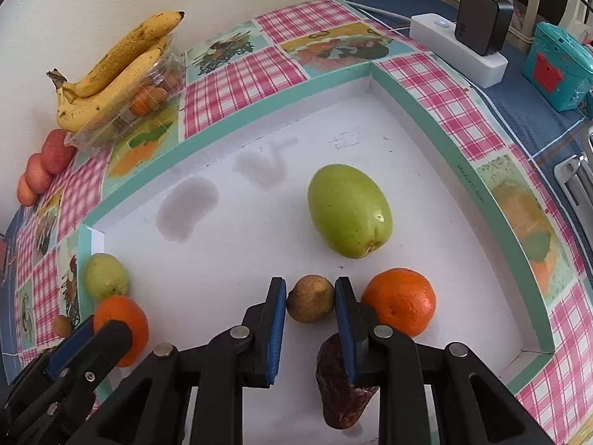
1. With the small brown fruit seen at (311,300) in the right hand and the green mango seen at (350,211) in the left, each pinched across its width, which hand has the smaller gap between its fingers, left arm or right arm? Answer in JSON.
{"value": "right arm"}
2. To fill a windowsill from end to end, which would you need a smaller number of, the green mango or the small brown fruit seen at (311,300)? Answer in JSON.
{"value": "the green mango"}
